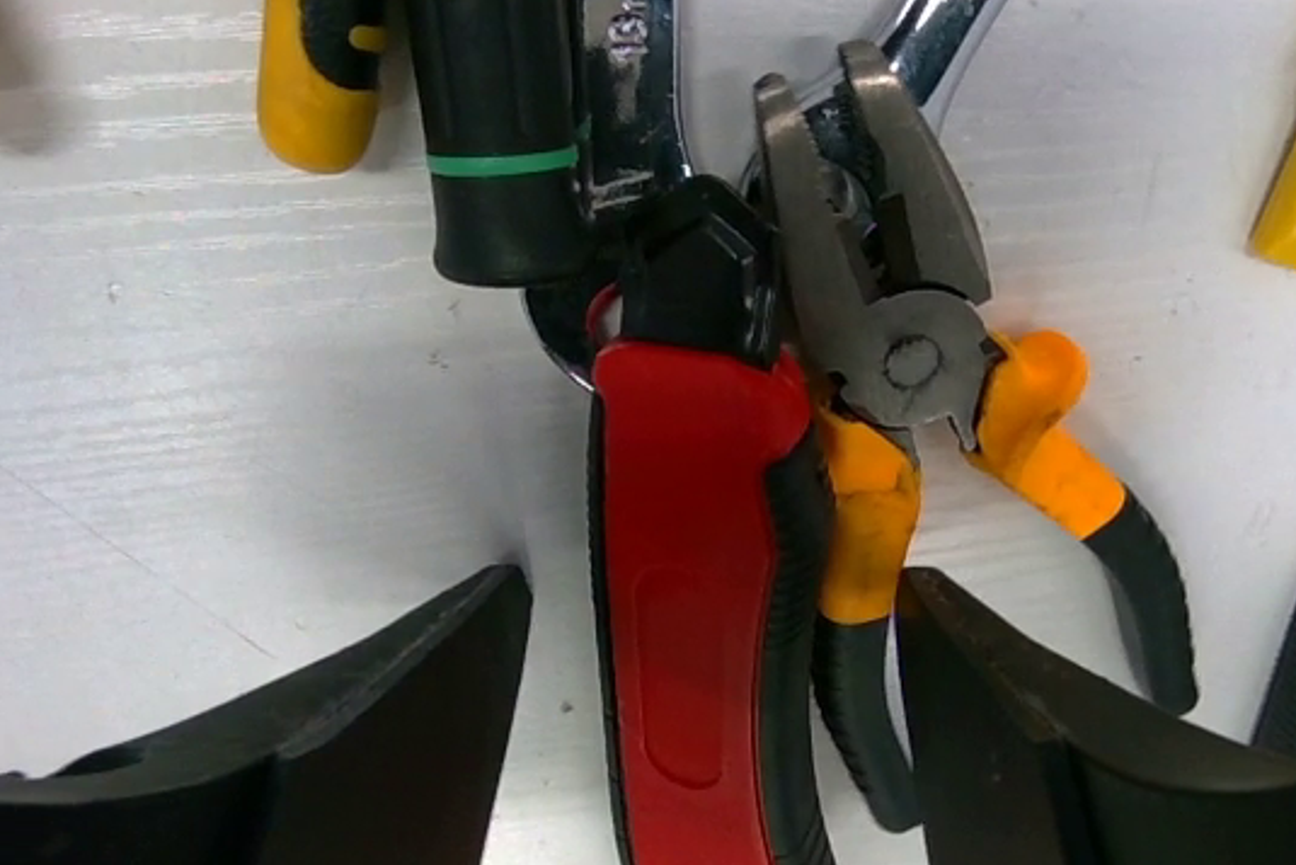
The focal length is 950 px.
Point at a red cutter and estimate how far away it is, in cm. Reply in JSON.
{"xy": [703, 682], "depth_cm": 13.1}
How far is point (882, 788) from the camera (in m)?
0.17
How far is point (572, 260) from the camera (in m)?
0.10
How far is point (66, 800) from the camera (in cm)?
5.1
